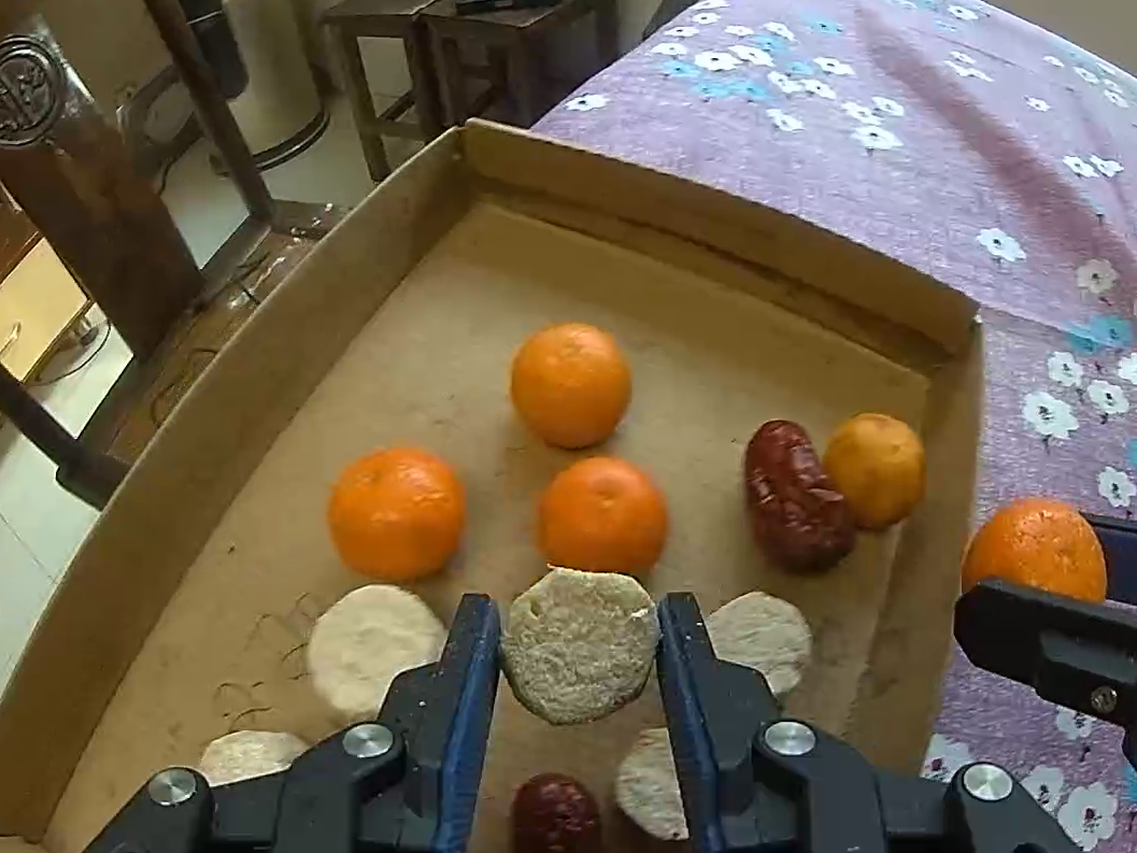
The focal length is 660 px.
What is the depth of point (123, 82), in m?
1.33
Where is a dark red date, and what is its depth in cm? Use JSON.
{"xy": [805, 523], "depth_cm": 16.7}
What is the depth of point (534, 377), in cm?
18.2
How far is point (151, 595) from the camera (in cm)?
16.4
